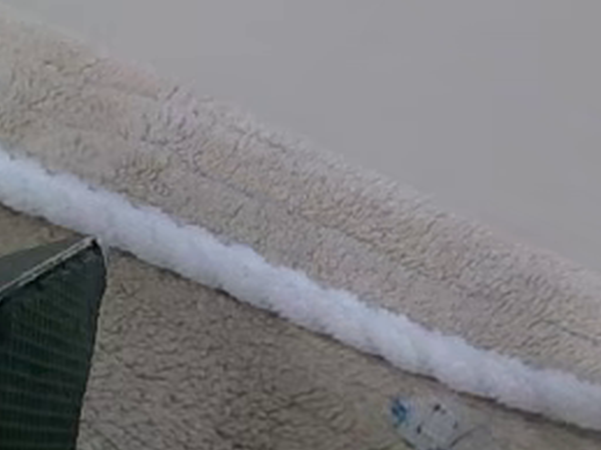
Operator: Need depth of the spot at (578, 316) from the camera.
Robot: around 15.8 centimetres
Operator: Looking at this photo, would you say the spot at (509, 339) is nearer to the camera than the spot at (61, 421)? (Y/N)
Robot: N
Operator: what is distance of the spot at (507, 379) to the camera
Robot: around 14.5 centimetres
Operator: What's the distance from my viewpoint to the spot at (73, 258)?
Robot: around 9.6 centimetres
Operator: how far away is the spot at (507, 379) from the spot at (578, 316)
Robot: around 2.2 centimetres
Operator: In this picture, how far from the camera is the spot at (235, 332)?
Robot: around 15.5 centimetres
